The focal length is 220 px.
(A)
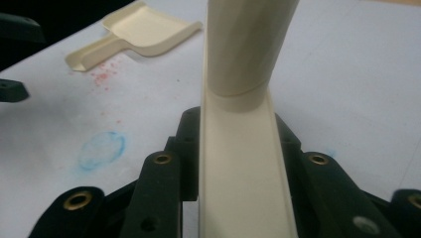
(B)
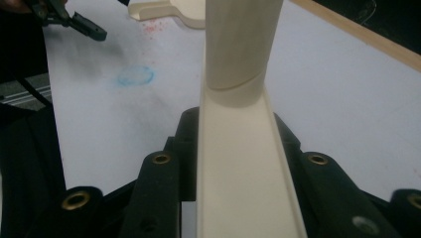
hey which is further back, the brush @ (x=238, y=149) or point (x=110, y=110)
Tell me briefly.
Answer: Point (x=110, y=110) lies farther out.
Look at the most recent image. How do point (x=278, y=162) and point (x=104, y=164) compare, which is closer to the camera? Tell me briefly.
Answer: The nearer one is point (x=278, y=162).
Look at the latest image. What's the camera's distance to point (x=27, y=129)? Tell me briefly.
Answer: The depth is 11.7 in.
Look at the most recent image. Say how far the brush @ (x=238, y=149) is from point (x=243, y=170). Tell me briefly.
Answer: It comes to 0.3 in.
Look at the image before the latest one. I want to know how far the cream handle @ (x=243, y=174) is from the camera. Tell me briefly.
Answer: 2.9 in or so.
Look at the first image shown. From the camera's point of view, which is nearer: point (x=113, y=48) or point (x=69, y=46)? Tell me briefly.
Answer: It looks like point (x=113, y=48) is nearer.
